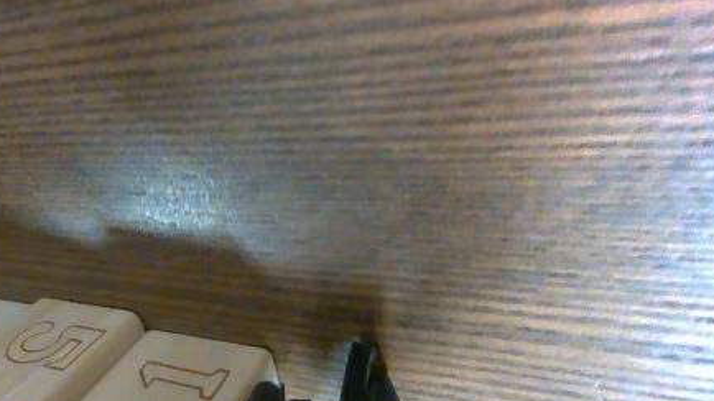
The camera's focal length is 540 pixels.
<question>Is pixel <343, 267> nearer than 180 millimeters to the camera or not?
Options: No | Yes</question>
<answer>Yes</answer>
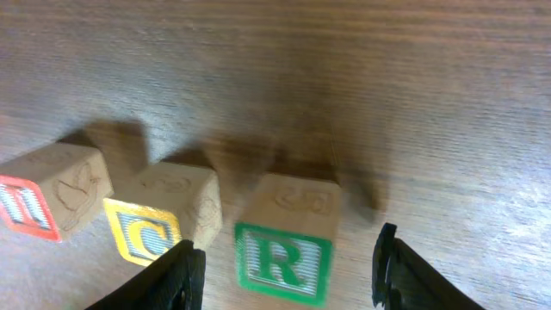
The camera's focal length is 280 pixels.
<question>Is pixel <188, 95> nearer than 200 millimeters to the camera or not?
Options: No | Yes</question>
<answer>Yes</answer>
